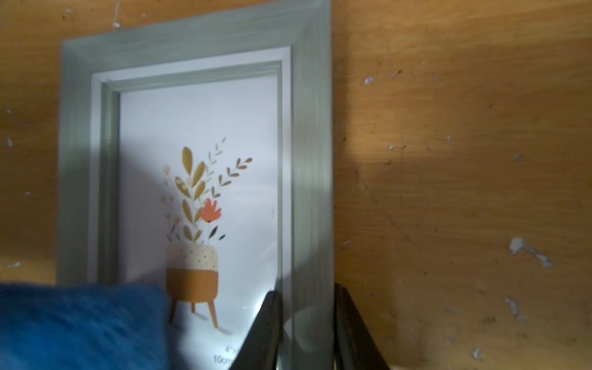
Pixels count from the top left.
What's the camera's distance to the surface at <131, 166> (cm)?
=> 12 centimeters
camera to the surface at <305, 232> distance pls
Report lengths in cm.
=> 9 centimeters
Camera distance of the surface at <389, 34> (cm)?
=> 10 centimeters
I need the actual distance from the surface at <113, 230> to the surface at <366, 170>, not the on-screen one. Report lengths in cm.
=> 14 centimeters
Find the distance between the surface at <170, 134> and the camera. Report lengths in cm.
=> 11 centimeters
